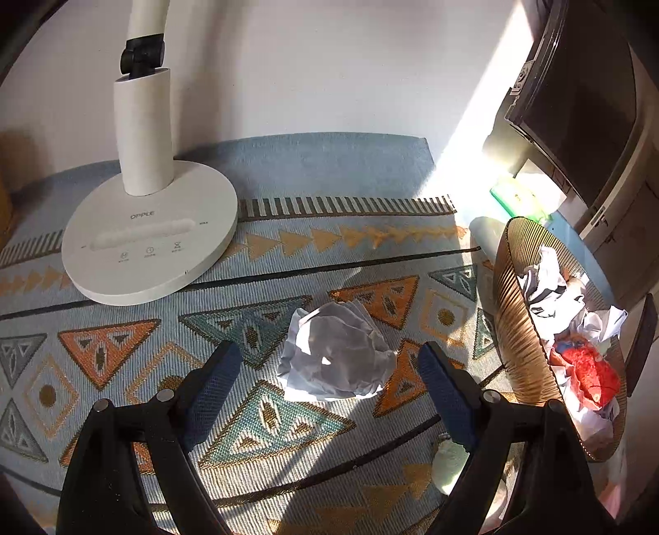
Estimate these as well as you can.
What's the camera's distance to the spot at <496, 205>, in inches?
around 16.6 in
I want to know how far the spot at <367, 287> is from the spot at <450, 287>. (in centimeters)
around 8.8 cm
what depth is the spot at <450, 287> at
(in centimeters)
around 21.4 cm
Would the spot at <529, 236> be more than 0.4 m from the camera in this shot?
no
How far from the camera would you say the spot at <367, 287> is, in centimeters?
around 18.6 cm
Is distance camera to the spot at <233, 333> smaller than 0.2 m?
yes
